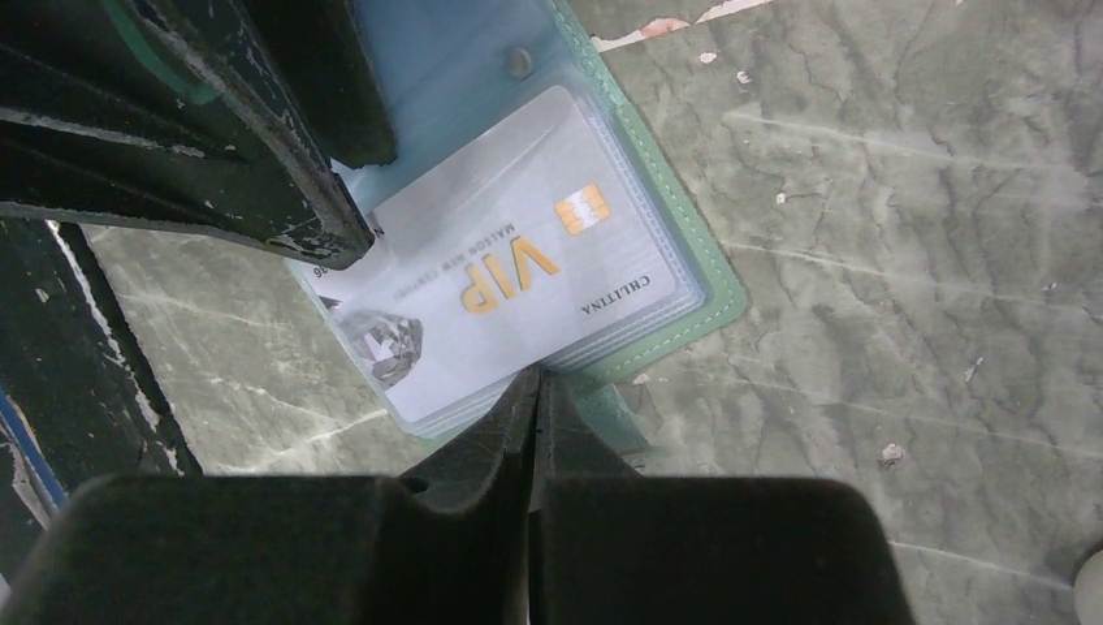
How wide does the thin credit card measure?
~5.4cm

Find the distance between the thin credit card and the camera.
~13.8cm

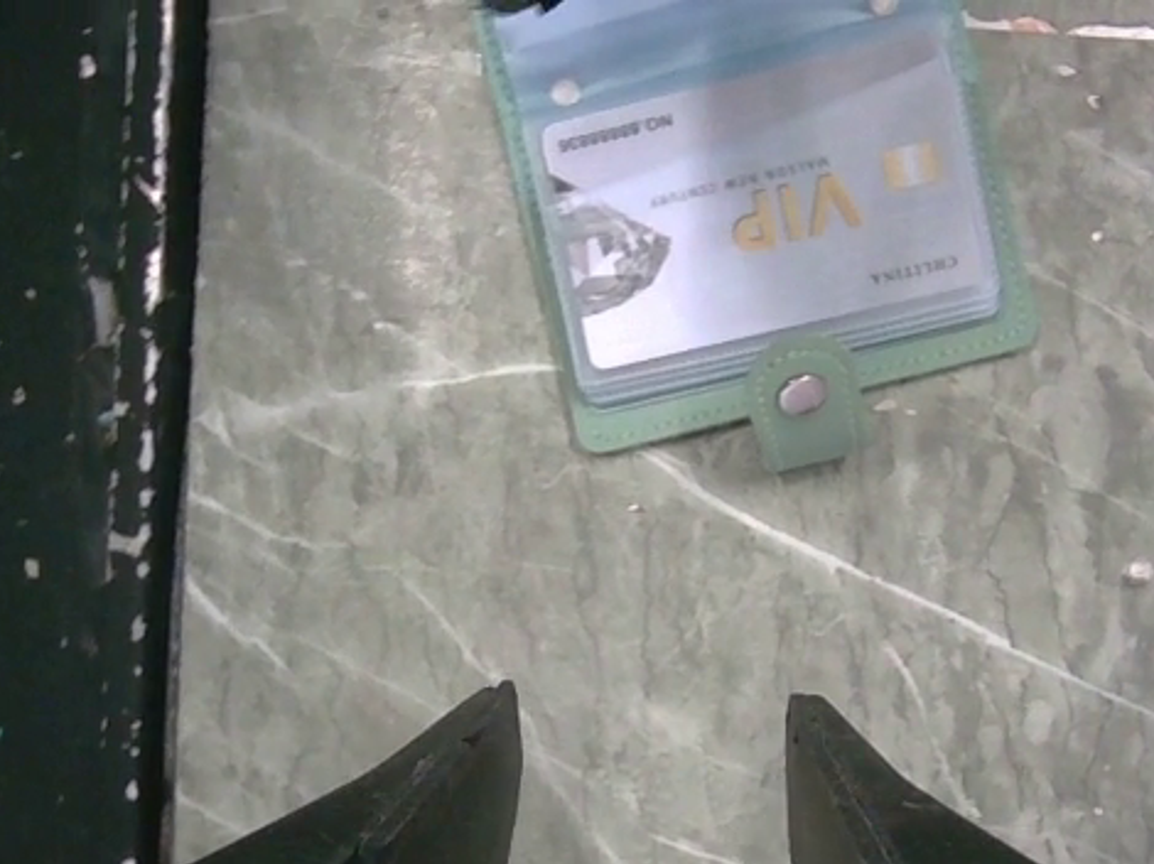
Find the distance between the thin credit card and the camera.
~22.6cm

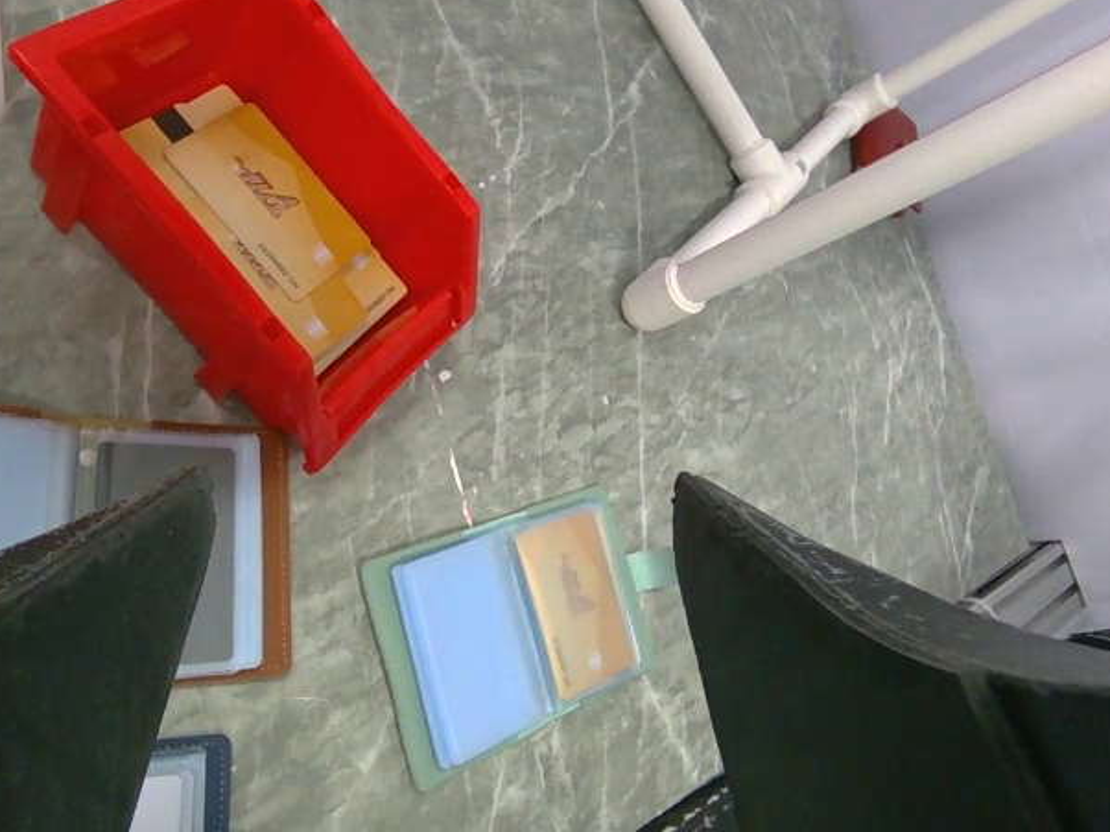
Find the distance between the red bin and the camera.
~33.3cm

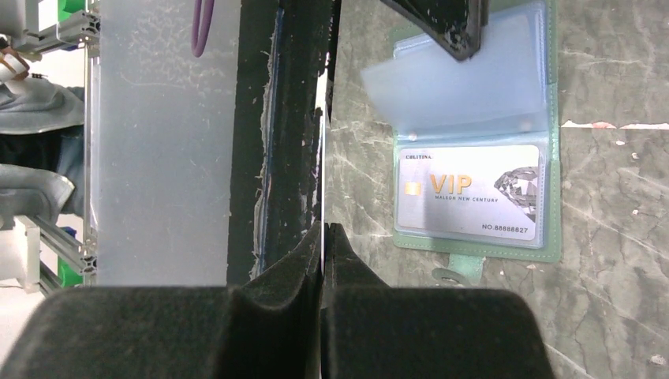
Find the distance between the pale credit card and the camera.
~21.5cm

